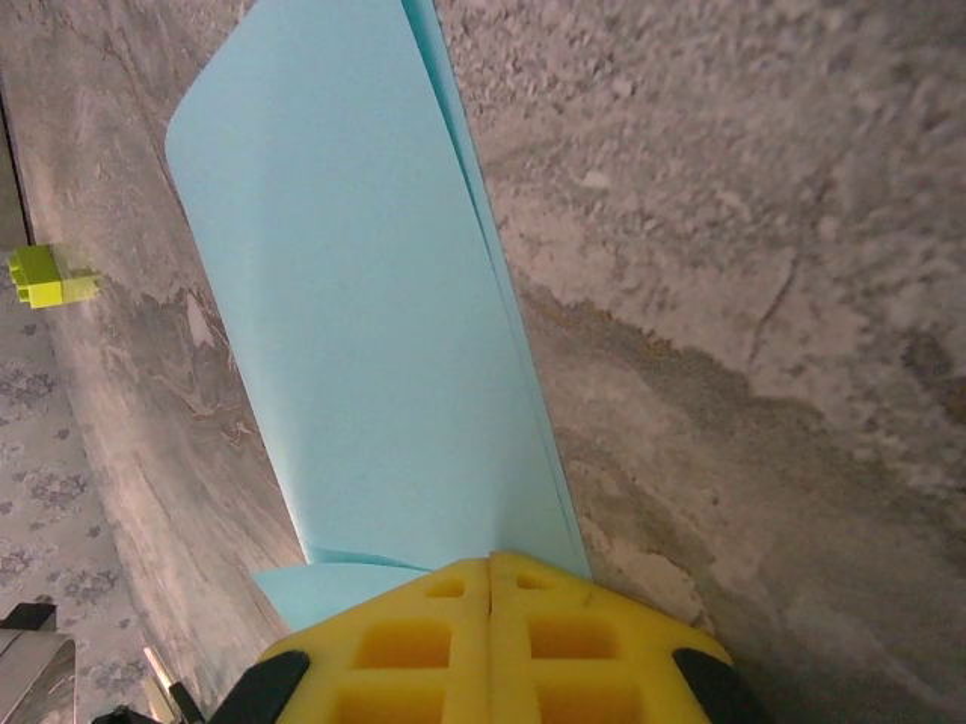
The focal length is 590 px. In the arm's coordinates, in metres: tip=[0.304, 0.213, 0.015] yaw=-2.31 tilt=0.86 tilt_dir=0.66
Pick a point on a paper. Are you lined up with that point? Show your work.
Paper: at (323, 159)
Going straight down, the gripper lands at: (502, 578)
Offset right in the image: about -0.042 m
Offset up in the image: about 0.065 m
Image right, in the arm's axes = (cos(yaw), sin(yaw)) = (cos(-2.31), sin(-2.31)) = (-0.674, -0.739)
Image up, in the arm's axes = (-sin(yaw), cos(yaw)) = (0.739, -0.674)
Move = offset right * image right + offset up * image up = -0.042 * (-0.674, -0.739) + 0.065 * (0.739, -0.674) = (0.076, -0.013) m
New position = tip + move = (0.304, 0.213) + (0.076, -0.013) = (0.380, 0.200) m
Distance to move = sqrt(0.076^2 + (-0.013)^2) = 0.077 m
Lined up (within 0.02 m)? 0.077 >= 0.02, so no
